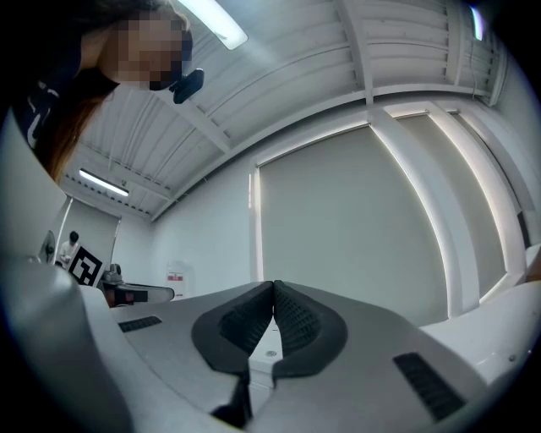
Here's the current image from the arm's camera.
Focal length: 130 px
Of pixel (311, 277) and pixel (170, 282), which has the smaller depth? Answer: Pixel (311, 277)
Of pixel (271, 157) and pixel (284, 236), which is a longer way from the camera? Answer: Pixel (271, 157)
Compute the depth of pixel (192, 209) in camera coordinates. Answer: 6.8 feet
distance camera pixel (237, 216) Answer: 4.8 feet
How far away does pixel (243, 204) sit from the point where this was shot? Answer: 4.9 feet
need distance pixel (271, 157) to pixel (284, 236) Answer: 3.8 feet
